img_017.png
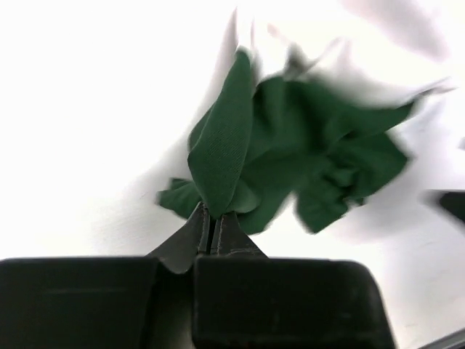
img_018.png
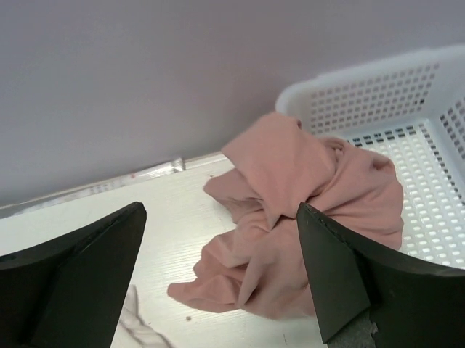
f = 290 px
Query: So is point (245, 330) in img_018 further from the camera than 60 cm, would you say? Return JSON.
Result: {"value": false}
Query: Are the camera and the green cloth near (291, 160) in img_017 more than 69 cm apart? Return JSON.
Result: {"value": false}
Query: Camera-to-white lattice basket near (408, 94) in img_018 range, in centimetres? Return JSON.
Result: {"value_cm": 38.3}
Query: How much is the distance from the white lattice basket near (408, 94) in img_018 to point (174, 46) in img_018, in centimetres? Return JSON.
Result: {"value_cm": 31.4}
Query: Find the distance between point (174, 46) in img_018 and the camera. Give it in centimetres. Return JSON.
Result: {"value_cm": 27.8}
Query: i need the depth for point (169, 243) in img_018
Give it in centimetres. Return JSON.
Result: {"value_cm": 42.1}
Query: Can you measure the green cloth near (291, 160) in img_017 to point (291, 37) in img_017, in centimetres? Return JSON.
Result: {"value_cm": 12.3}
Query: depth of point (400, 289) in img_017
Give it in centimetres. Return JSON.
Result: {"value_cm": 39.0}
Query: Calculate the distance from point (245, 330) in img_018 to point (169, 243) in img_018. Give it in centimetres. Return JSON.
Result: {"value_cm": 15.9}
